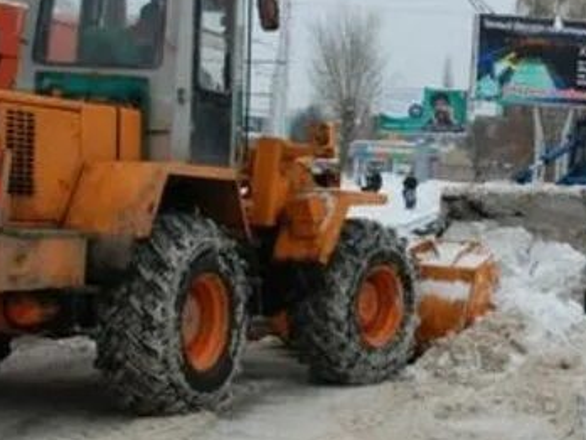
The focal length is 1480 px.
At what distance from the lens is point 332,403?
10.5 m

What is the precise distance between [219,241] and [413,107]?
163ft

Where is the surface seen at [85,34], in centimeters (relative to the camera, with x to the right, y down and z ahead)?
(-139, -126, 1031)

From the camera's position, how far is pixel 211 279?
9835mm

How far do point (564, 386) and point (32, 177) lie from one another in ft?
13.9

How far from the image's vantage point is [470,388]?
10993 millimetres

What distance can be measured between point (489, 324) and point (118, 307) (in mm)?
4517

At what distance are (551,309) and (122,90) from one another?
18.0ft

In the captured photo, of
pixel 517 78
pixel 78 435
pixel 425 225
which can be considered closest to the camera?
pixel 78 435

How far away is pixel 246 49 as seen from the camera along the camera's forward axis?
425 inches

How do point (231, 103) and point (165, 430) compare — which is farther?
point (231, 103)

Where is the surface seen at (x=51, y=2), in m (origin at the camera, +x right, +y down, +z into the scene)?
(-1.63, -1.48, 10.42)

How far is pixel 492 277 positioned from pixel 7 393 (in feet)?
15.5

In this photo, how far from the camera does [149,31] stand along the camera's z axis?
399 inches

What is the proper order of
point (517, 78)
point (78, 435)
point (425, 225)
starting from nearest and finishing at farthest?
point (78, 435) → point (425, 225) → point (517, 78)

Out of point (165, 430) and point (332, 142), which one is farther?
point (332, 142)

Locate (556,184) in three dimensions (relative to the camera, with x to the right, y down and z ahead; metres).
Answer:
(3.36, -0.45, 18.77)

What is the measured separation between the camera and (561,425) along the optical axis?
30.9ft

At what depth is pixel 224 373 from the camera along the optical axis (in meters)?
9.89

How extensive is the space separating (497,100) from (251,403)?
75.6ft

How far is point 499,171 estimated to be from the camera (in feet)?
225

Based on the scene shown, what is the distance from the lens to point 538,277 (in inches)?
613
